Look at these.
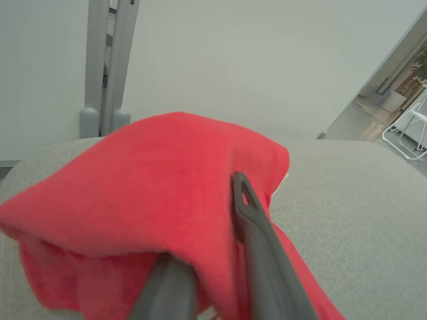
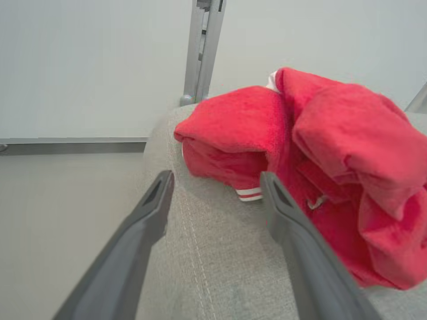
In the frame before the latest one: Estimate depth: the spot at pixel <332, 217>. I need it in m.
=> 0.310
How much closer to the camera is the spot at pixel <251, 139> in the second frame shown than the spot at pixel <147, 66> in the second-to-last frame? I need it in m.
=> 0.339
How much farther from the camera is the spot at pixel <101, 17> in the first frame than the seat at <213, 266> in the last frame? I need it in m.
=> 0.200
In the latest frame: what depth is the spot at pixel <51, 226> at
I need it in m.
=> 0.519
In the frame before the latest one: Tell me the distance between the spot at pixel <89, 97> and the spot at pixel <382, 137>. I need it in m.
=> 3.507
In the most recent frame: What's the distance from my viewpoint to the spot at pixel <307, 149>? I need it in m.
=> 0.129
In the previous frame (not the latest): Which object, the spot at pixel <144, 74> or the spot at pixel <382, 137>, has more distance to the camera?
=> spot at pixel <382, 137>
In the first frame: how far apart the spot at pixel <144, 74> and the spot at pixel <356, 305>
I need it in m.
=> 0.550
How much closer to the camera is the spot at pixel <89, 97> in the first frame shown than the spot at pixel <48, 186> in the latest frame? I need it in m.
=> 0.112
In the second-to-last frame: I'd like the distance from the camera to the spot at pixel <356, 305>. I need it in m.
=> 0.214
